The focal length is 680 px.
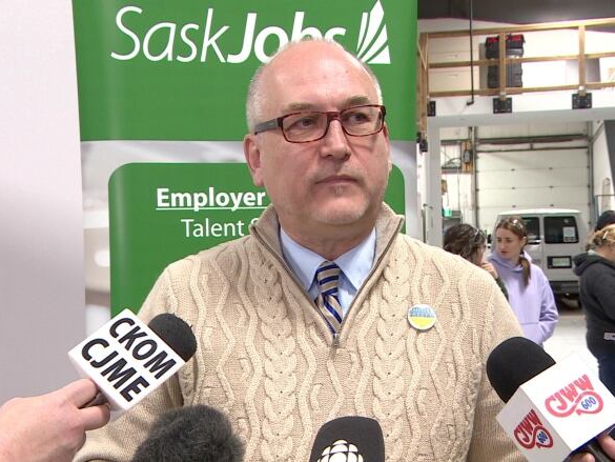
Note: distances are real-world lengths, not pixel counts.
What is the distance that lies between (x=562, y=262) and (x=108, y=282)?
37.4 feet

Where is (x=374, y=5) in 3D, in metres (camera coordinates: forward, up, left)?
(2.15, 0.72, -0.21)

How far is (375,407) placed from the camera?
1.31 m

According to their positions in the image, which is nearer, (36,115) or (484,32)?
(36,115)

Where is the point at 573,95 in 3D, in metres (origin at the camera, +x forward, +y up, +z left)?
(10.12, 2.05, -4.02)

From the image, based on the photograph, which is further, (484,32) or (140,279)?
(484,32)

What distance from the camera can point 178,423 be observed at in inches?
36.4

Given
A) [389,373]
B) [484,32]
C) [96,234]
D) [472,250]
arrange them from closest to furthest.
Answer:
[389,373]
[96,234]
[472,250]
[484,32]

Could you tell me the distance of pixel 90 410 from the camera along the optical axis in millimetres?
913

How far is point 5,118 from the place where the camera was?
85.6 inches

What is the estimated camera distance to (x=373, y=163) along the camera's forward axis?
1.42 meters

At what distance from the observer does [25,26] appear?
2177mm

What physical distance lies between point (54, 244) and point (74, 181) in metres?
0.22

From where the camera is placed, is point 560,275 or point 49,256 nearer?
point 49,256

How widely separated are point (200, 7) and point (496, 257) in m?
3.05

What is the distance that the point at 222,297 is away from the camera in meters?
1.43

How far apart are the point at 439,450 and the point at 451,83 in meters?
10.6

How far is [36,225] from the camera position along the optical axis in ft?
7.33

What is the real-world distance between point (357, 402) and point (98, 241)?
116cm

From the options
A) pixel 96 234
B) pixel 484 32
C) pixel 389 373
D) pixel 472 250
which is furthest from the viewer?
pixel 484 32

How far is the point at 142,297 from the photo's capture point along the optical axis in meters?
2.16

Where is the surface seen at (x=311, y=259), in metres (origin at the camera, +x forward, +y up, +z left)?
(1.47, -0.06, -0.01)

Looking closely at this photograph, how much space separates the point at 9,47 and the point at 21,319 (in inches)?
34.3
